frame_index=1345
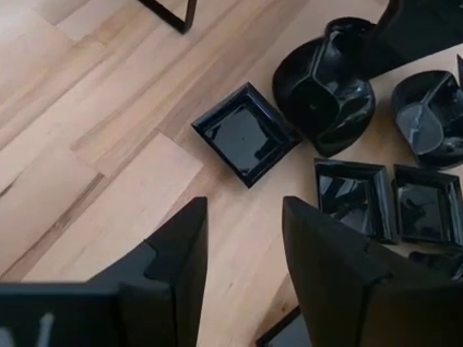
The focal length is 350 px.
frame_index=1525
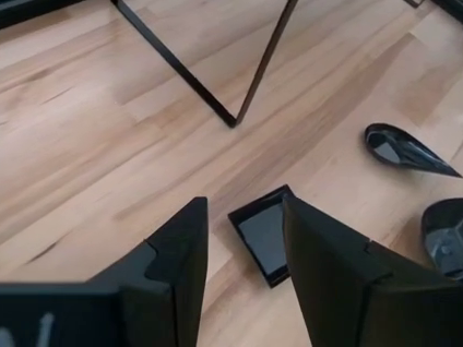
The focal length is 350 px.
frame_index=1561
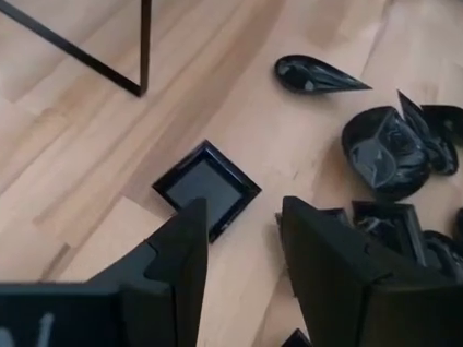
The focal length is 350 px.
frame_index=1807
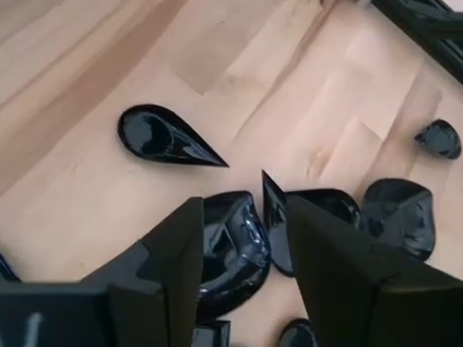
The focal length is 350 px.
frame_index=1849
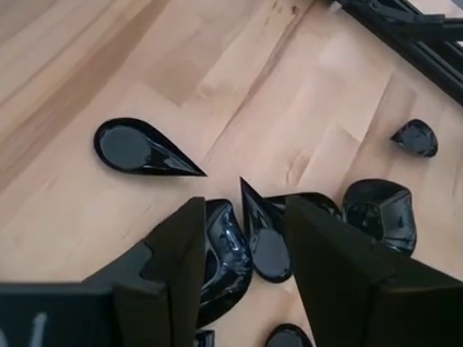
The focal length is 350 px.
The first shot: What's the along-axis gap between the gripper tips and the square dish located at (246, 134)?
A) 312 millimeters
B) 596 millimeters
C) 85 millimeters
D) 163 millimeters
D) 163 millimeters
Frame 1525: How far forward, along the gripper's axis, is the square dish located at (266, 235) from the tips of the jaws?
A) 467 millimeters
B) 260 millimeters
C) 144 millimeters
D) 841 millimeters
C) 144 millimeters
